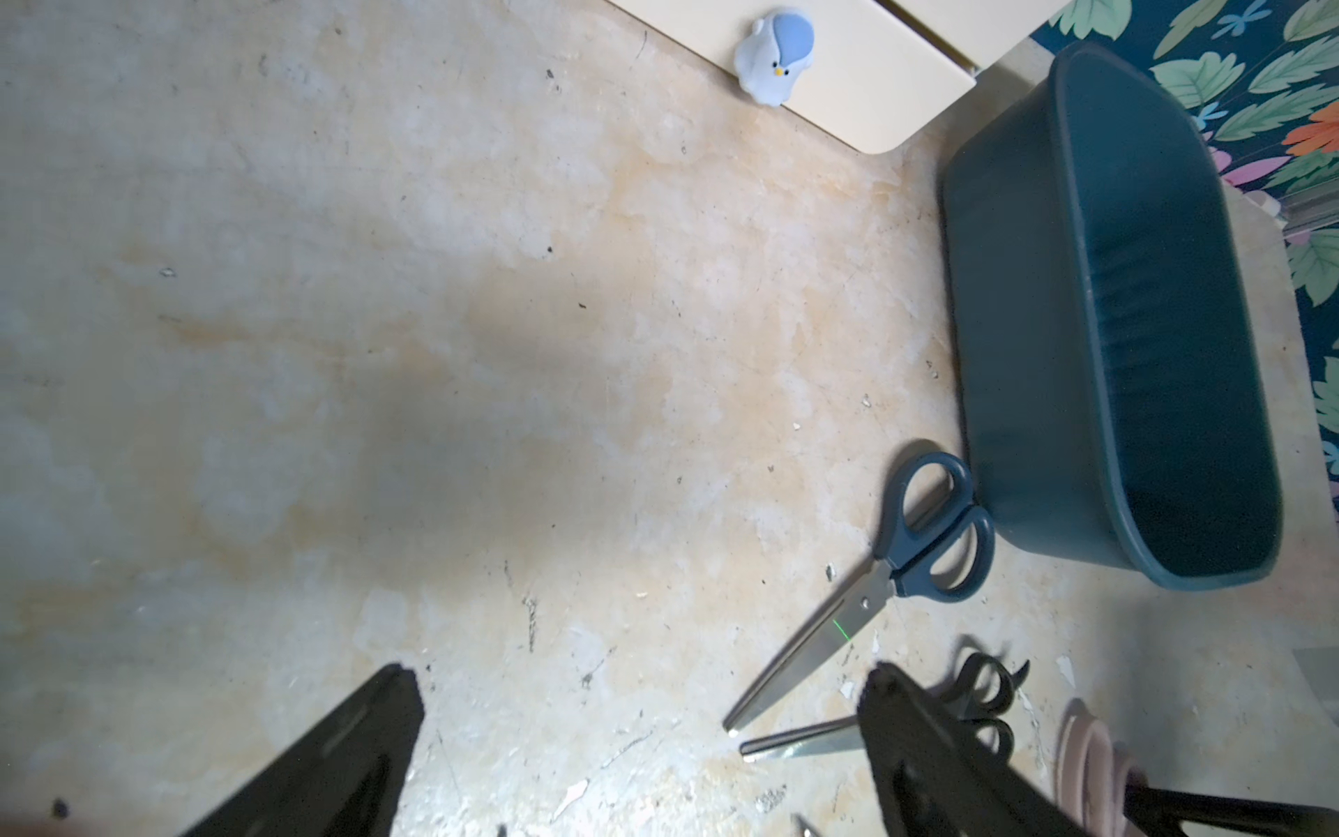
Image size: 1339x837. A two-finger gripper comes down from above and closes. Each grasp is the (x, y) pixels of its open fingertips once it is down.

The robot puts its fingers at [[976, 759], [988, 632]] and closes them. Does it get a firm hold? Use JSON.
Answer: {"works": true}

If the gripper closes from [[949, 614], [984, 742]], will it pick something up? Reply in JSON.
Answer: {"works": false, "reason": "slips"}

